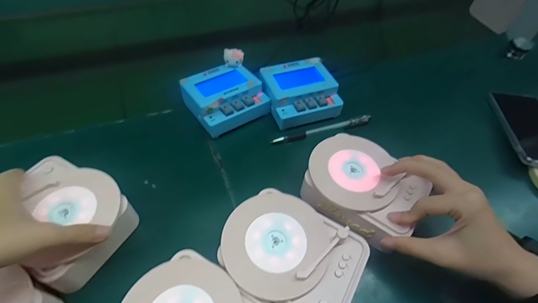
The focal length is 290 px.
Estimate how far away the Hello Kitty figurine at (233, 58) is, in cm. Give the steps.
Edges: (223, 57), (243, 57)
Real size parallel to the image plane: about 3.2 cm
Apparent size = 243 - 223 = 20 px
Distance from the camera = focal length * real size / apparent size = 290 * 3.2 / 20 = 46.4 cm
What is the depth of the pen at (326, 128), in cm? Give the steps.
Edges: (271, 143), (371, 117)
Real size parallel to the image plane: about 15.3 cm
Apparent size = sqrt((371 - 271)^2 + (143 - 117)^2) = 103 px
Distance from the camera = focal length * real size / apparent size = 290 * 15.3 / 103 = 43.1 cm
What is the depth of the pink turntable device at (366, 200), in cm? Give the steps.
Edges: (309, 156), (415, 225)
Real size parallel to the image plane: about 14.8 cm
Apparent size = sqrt((415 - 309)^2 + (225 - 156)^2) = 126 px
Distance from the camera = focal length * real size / apparent size = 290 * 14.8 / 126 = 34.1 cm
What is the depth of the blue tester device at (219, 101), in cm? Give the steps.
Edges: (191, 112), (259, 79)
Real size parallel to the image plane: about 11.3 cm
Apparent size = sqrt((259 - 191)^2 + (112 - 79)^2) = 76 px
Distance from the camera = focal length * real size / apparent size = 290 * 11.3 / 76 = 43.1 cm
